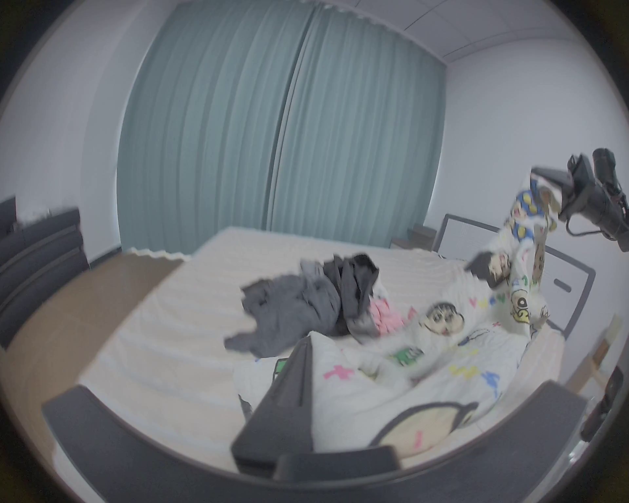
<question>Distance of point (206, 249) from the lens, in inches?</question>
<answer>About 30 inches from the camera.</answer>
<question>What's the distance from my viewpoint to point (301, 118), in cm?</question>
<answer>117 centimeters or so.</answer>
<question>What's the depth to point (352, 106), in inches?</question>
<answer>Roughly 47 inches.</answer>
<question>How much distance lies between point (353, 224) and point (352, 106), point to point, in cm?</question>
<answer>Straight line: 111 centimeters.</answer>
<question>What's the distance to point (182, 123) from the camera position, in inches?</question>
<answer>Looks like 39 inches.</answer>
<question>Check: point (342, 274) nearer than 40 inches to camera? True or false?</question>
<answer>True</answer>
